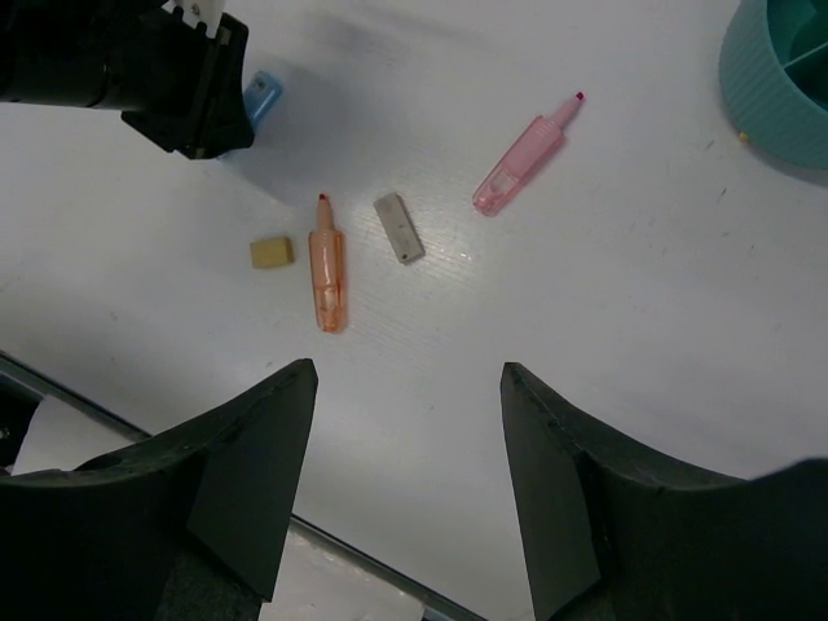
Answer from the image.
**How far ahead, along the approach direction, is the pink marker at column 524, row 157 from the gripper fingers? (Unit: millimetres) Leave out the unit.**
251

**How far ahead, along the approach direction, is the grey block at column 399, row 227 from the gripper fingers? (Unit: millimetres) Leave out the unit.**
226

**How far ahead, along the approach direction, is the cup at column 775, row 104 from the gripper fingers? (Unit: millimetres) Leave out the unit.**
203

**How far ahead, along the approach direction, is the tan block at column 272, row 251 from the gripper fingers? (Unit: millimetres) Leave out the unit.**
226

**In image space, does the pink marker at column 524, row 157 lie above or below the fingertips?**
above

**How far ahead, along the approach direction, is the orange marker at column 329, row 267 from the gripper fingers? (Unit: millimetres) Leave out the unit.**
208

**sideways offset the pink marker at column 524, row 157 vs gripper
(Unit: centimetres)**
right 7.9

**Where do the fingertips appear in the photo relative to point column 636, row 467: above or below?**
above

